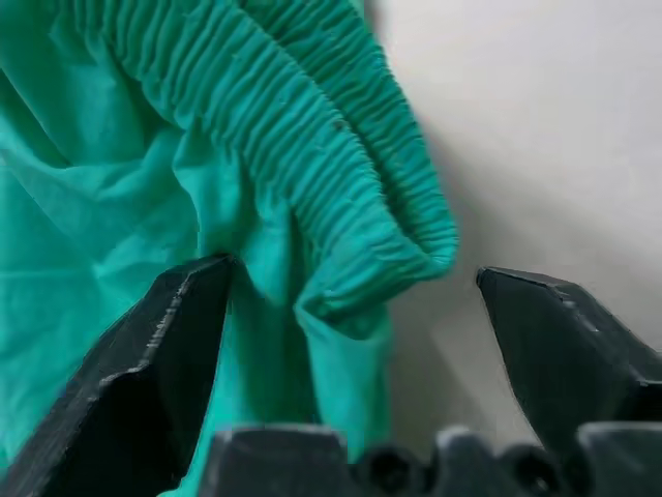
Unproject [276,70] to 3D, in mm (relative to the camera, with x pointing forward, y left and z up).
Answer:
(78, 10, 33)

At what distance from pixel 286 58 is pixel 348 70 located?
0.014 metres

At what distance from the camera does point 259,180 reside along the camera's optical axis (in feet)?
0.289

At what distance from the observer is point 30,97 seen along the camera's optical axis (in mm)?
89

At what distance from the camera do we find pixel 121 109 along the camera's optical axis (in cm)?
9.0

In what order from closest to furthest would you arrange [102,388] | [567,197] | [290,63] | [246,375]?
[102,388]
[290,63]
[246,375]
[567,197]

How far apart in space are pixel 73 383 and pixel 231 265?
0.043 m

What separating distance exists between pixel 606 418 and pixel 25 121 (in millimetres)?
129

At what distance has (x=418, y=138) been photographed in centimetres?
8.7

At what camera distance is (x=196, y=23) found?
7.7 centimetres

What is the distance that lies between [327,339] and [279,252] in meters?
0.022

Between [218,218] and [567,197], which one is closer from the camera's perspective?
[218,218]

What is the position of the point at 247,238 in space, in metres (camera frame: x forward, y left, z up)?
(0.095, 0.018, 0.001)

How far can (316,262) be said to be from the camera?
8.8cm

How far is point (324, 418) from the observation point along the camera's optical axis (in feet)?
0.274

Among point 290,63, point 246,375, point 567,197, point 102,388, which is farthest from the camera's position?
point 567,197

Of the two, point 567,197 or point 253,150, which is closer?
point 253,150

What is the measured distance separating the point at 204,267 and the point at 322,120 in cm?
3.7

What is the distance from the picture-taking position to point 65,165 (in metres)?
0.096

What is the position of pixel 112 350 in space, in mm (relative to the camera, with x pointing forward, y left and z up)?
(60, 32, -16)

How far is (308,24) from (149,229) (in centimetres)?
6.2

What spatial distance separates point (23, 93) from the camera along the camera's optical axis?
0.289 ft

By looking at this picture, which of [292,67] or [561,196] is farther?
[561,196]
